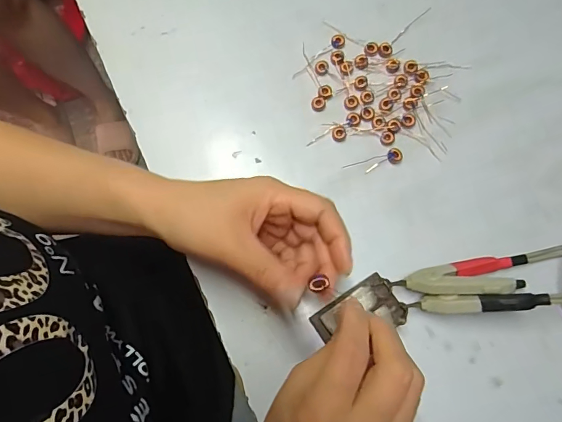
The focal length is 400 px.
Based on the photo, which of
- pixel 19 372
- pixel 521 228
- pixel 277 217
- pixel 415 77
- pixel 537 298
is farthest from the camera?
pixel 415 77

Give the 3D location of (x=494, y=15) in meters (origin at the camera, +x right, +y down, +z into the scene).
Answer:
(0.209, -0.191, 0.388)

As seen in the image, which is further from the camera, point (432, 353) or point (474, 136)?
point (474, 136)

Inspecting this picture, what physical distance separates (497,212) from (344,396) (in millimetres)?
218

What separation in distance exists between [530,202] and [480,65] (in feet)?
0.454

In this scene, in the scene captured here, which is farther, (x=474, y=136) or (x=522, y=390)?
(x=474, y=136)

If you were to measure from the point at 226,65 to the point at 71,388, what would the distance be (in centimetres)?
30.0

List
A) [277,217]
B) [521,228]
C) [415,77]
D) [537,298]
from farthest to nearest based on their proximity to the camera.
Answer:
[415,77] > [521,228] > [537,298] > [277,217]

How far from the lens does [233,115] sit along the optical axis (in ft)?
1.207

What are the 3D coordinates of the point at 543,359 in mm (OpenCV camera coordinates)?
(201, 114, 304)

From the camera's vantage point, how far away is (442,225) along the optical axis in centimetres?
33.6

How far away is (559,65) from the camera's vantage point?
1.223 feet

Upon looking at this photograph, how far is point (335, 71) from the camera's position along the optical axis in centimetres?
37.2

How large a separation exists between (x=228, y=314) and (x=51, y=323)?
0.464 ft

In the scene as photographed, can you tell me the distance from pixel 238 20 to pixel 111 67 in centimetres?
13.3

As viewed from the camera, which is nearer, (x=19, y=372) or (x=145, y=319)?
(x=19, y=372)

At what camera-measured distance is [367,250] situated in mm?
335

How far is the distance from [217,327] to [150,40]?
28.3 centimetres

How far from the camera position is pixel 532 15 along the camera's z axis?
0.383 metres

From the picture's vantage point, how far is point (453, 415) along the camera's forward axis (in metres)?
0.301

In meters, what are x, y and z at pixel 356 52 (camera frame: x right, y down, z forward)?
(0.071, -0.150, 0.376)

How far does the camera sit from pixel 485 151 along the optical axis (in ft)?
1.149

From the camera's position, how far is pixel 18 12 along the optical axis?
0.736 metres
